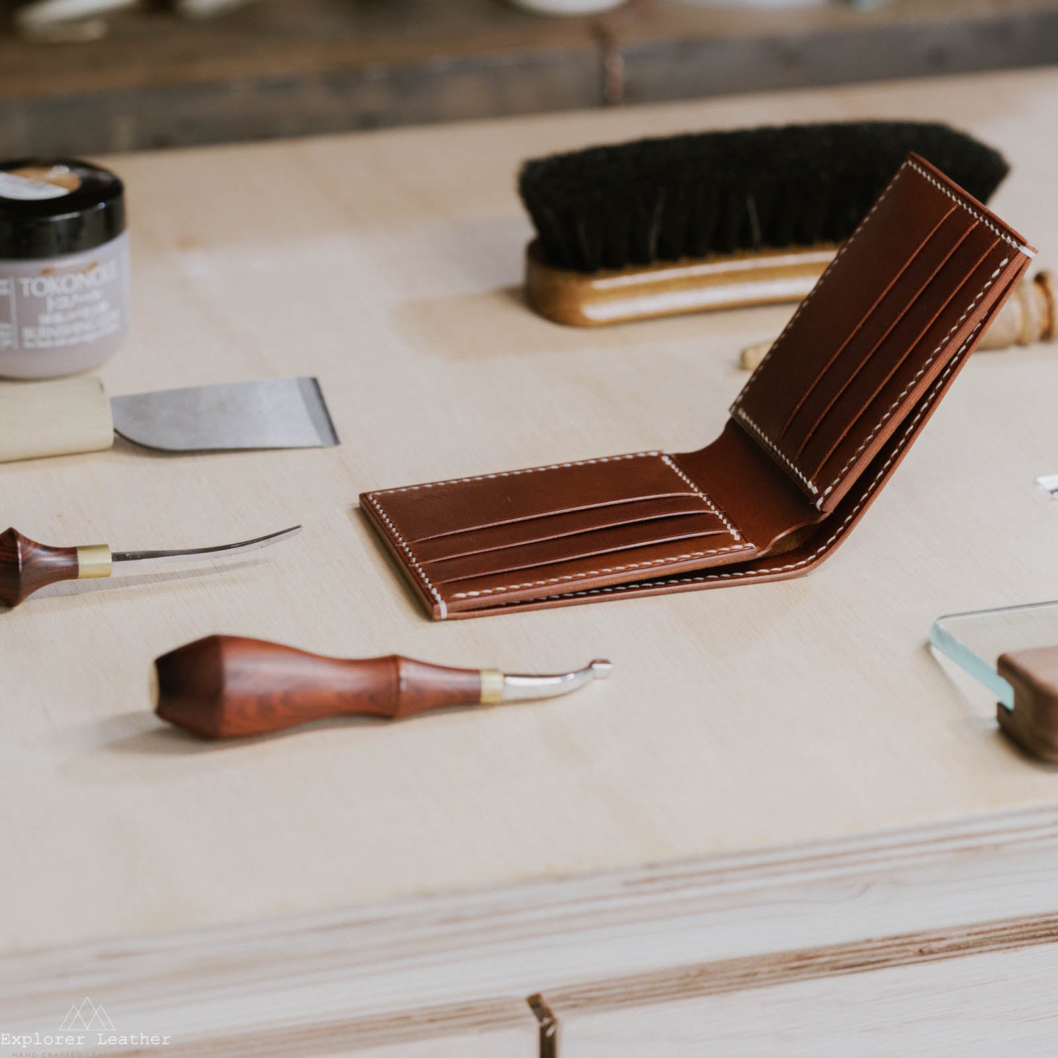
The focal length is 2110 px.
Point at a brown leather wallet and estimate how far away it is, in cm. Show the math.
Position in the image: (762, 446)
Opposite edges: (434, 615), (1031, 255)
Span in pixels = √((1031 − 434)² + (615 − 255)²) = 697 px
Real span ≈ 20.7 cm
Distance from the camera = focal length × real span ÷ span in pixels = 2110 × 20.7 ÷ 697 = 62.7 cm
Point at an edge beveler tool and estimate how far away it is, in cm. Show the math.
Position in the image: (323, 687)
Opposite edges: (158, 687), (608, 674)
Span in pixels = √((608 − 158)² + (687 − 674)²) = 450 px
Real span ≈ 11.7 cm
Distance from the camera = focal length × real span ÷ span in pixels = 2110 × 11.7 ÷ 450 = 54.9 cm
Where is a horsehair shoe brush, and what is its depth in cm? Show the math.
Position in the image: (717, 215)
Opposite edges: (527, 257), (997, 151)
Span in pixels = √((997 − 527)² + (257 − 151)²) = 482 px
Real span ≈ 17.6 cm
Distance from the camera = focal length × real span ÷ span in pixels = 2110 × 17.6 ÷ 482 = 77.0 cm
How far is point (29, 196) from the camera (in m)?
0.683
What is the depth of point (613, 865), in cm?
52.3
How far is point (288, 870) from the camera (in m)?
0.518
